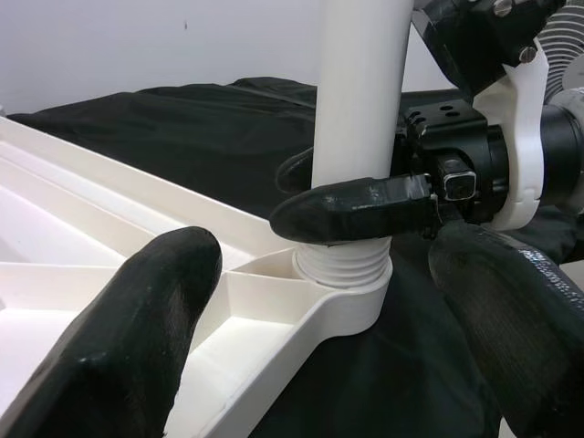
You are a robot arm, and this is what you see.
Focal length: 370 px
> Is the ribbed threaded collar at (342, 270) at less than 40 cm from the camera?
Yes.
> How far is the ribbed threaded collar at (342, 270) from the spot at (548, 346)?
11.8 cm.
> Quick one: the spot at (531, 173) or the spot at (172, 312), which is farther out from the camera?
The spot at (531, 173).
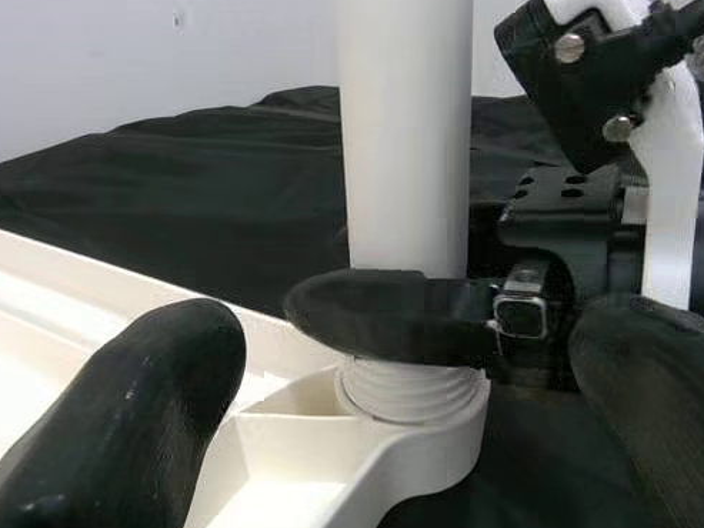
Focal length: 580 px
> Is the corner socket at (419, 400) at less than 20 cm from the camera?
Yes.
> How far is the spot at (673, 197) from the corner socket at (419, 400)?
8.5 cm.
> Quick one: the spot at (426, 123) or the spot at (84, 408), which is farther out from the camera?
The spot at (426, 123).
